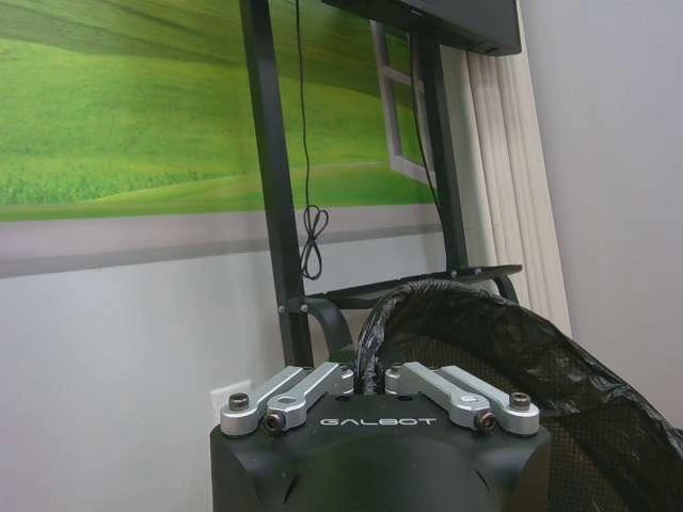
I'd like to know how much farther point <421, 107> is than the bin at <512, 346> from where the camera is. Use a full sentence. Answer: The front-to-back separation from the bin at <512, 346> back to point <421, 107> is 907mm.
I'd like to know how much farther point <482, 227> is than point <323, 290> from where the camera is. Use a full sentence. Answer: The front-to-back separation from point <323, 290> back to point <482, 227> is 164mm.
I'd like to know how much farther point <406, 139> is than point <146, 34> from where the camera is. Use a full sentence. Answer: The front-to-back separation from point <146, 34> back to point <406, 139> is 399mm.
